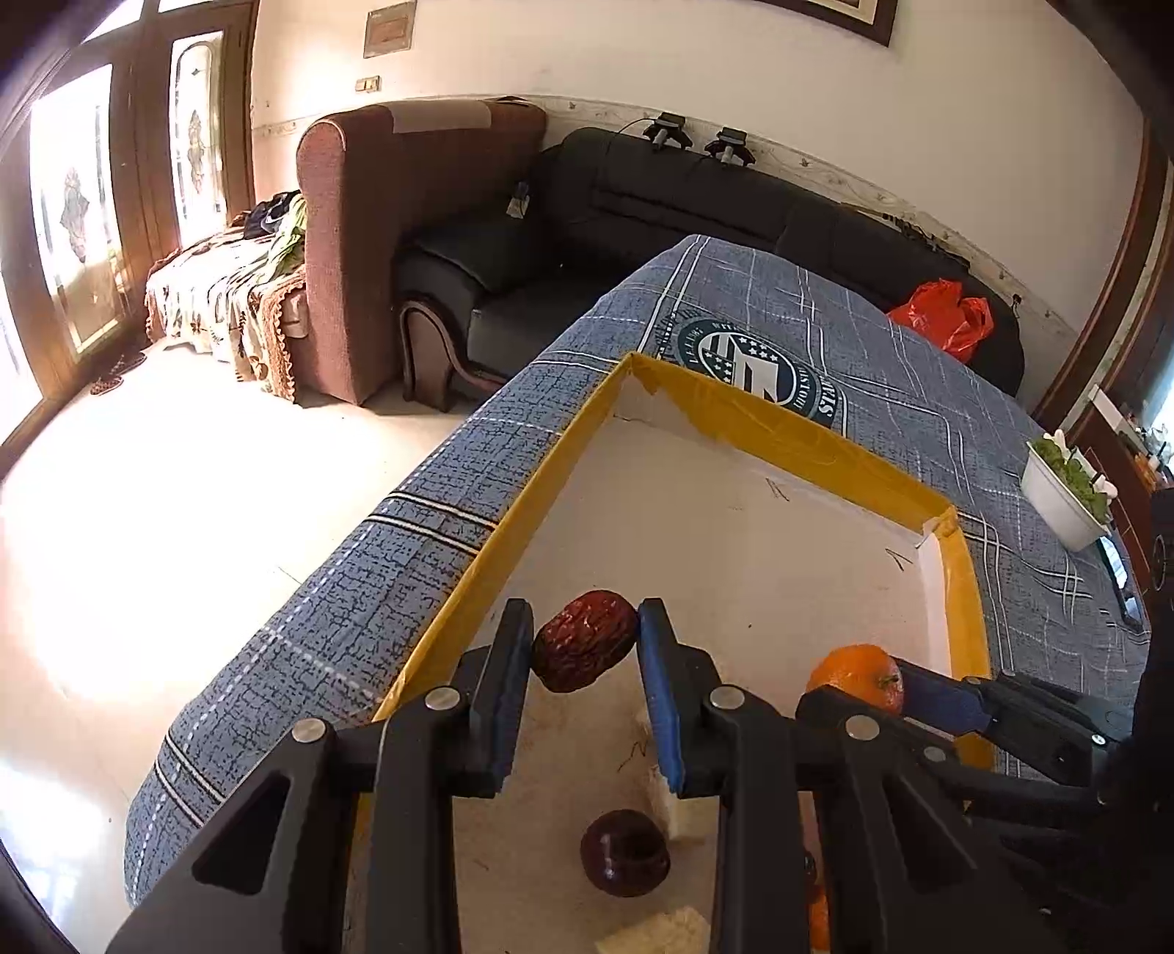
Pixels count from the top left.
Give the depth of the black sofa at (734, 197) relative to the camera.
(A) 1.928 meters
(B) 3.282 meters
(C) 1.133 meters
(C)
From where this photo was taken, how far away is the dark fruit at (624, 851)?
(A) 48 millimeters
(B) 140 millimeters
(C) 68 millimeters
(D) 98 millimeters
(D)
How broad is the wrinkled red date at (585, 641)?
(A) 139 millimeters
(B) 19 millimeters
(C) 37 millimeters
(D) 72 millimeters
(B)
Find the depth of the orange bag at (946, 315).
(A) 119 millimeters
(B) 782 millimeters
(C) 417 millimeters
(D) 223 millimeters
(B)
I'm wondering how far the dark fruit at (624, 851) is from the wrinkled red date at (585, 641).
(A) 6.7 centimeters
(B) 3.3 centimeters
(A)
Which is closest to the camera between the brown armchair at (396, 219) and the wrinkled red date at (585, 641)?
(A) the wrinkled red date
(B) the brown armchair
(A)
